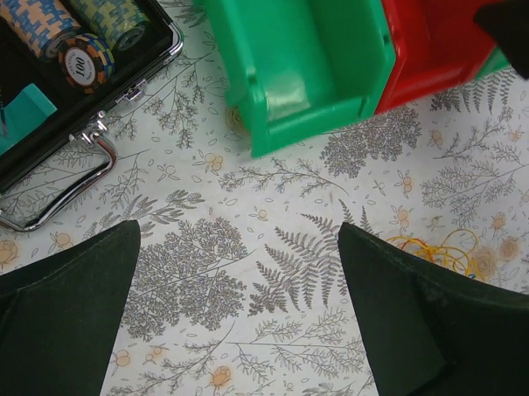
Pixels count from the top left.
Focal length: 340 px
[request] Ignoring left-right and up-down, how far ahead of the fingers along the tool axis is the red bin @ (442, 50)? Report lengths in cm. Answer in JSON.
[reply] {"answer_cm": 24.7}
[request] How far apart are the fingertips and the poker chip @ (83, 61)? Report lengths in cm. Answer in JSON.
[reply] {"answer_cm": 19.0}
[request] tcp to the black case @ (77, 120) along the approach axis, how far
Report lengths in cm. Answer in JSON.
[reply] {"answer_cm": 11.6}
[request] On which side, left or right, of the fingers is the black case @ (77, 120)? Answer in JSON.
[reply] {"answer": "left"}
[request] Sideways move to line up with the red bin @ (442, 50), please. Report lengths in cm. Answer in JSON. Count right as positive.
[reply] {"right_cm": 20.2}
